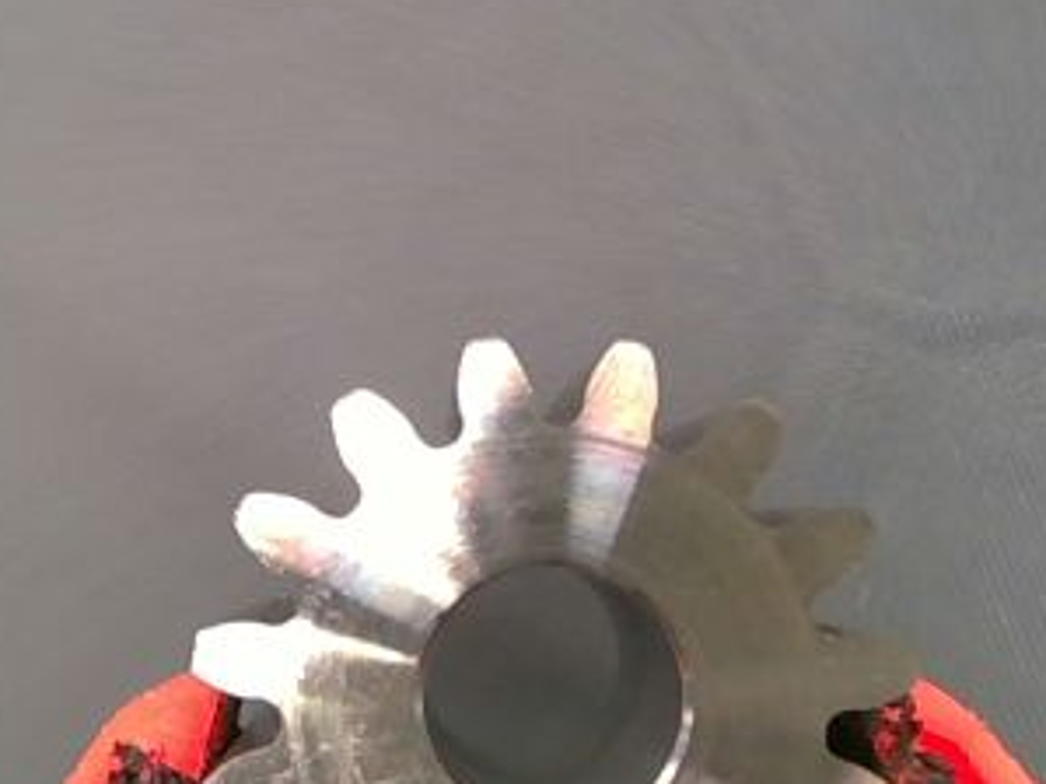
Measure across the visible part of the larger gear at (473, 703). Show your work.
Actual size ≈ 3.5 cm
Opposite edges: (245, 698), (840, 713)
Apparent size = sqrt((840 - 245)^2 + (713 - 698)^2) = 595 px
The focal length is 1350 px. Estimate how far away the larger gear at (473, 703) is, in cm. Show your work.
Depth = focal length * actual size / apparent size = 1350 * 3.5 / 595 = 7.9 cm
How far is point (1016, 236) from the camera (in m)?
0.155
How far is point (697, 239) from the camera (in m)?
0.153
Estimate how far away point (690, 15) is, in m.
0.155
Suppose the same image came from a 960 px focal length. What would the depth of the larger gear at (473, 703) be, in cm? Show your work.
Depth = focal length * actual size / apparent size = 960 * 3.5 / 595 = 5.6 cm
